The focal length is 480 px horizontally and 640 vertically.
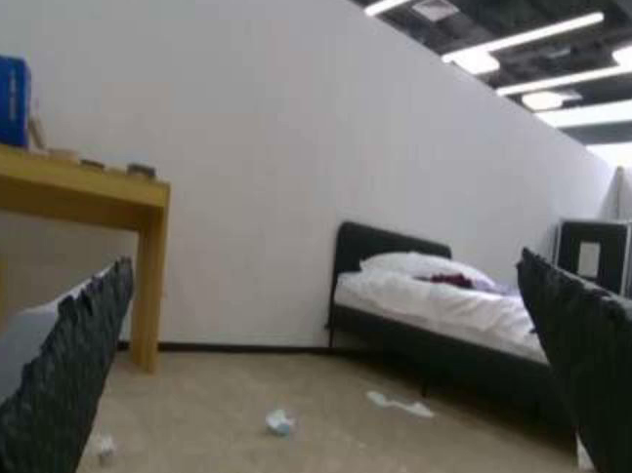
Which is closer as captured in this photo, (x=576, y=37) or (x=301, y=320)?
(x=301, y=320)

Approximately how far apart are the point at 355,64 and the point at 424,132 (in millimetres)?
897

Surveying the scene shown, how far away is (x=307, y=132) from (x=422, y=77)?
1.330 m

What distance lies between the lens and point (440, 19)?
7311 millimetres

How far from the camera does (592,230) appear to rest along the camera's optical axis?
552.3 cm

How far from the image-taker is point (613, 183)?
6.630 meters

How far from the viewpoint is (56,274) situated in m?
2.593

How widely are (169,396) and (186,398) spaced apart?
7.8 centimetres

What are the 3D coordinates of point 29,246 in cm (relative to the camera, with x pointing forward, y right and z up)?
(251.5, -157.1, -3.8)

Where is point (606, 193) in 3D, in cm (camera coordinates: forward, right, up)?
(655.4, 384.3, 41.9)

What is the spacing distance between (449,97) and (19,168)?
363.4 centimetres

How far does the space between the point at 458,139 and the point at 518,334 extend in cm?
237.8

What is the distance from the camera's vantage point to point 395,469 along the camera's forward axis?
183.3 centimetres

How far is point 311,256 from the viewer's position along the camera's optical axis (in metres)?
3.646

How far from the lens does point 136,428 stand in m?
1.761

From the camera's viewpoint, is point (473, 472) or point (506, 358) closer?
point (473, 472)

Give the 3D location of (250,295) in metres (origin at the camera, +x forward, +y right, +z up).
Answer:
(3.329, -0.467, -0.315)

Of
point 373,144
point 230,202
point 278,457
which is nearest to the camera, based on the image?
point 278,457

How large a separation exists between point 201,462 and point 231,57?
220.6 cm

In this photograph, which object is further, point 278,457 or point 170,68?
point 170,68

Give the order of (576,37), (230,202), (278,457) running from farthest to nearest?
(576,37)
(230,202)
(278,457)

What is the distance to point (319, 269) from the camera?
12.126 feet

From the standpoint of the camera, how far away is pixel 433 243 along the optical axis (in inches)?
174.99
